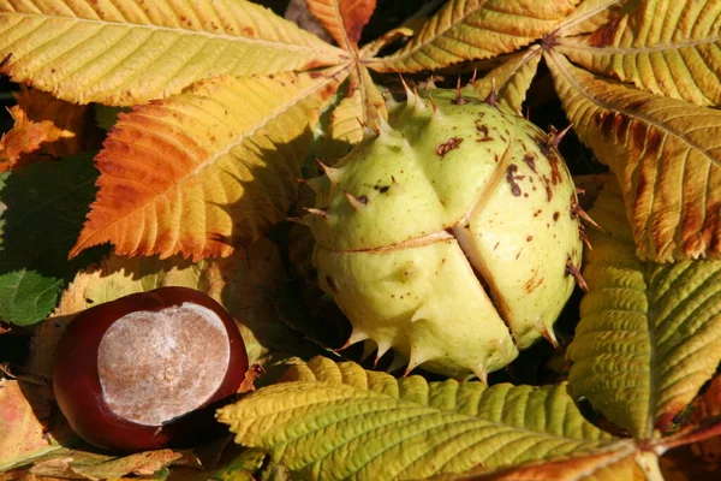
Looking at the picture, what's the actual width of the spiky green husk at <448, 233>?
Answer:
49 millimeters
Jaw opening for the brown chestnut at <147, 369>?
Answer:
36 millimeters
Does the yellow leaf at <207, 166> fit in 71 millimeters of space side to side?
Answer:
yes
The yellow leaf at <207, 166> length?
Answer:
64 millimeters
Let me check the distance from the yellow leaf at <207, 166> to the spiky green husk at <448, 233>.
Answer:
54 millimeters
